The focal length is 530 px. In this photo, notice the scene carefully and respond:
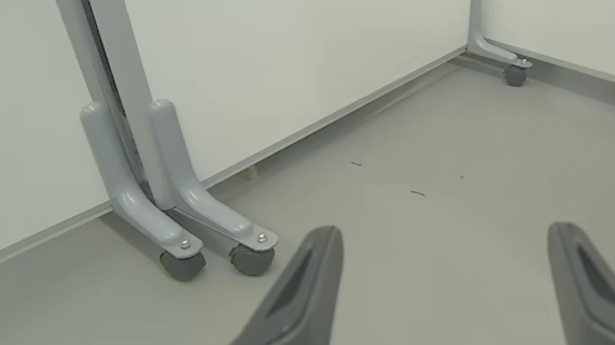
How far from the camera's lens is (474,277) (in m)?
0.747

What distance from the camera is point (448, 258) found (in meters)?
0.777

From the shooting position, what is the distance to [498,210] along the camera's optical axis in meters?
0.872

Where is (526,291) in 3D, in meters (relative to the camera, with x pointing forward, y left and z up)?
(0.720, -0.313, -0.175)

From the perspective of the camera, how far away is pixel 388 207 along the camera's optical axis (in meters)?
0.870

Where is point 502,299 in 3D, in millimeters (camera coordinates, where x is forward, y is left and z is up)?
(713, -273, -182)

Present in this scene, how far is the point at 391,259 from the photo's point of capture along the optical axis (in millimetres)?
774

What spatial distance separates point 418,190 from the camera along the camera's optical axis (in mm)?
906

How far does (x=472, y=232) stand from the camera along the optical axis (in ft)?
2.707

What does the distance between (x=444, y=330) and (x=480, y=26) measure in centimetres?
80.4

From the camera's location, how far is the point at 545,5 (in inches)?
41.64

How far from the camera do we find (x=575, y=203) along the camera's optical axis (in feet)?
2.873

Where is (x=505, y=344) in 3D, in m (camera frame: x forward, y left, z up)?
(0.653, -0.255, -0.227)
